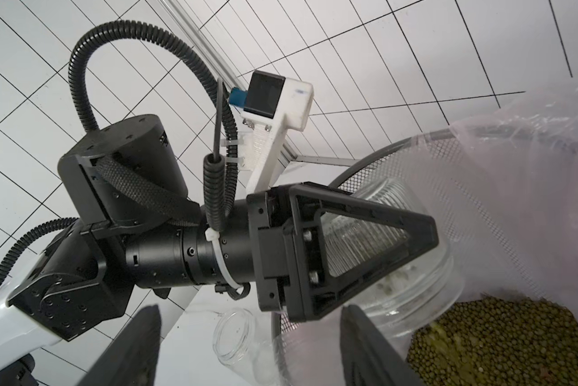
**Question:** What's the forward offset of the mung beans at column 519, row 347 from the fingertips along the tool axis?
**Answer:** 12.2 centimetres.

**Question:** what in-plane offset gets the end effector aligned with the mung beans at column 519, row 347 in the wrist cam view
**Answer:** 26.3 centimetres right / 20.3 centimetres down.

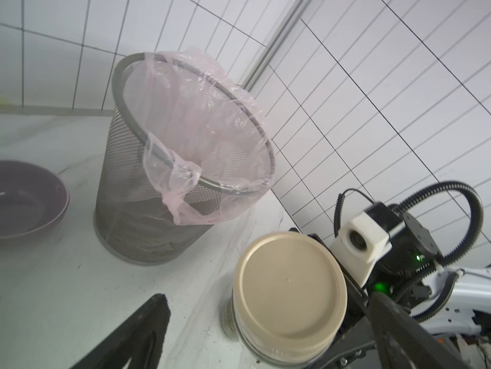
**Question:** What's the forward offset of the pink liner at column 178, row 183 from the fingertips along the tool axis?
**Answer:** 12.2 centimetres.

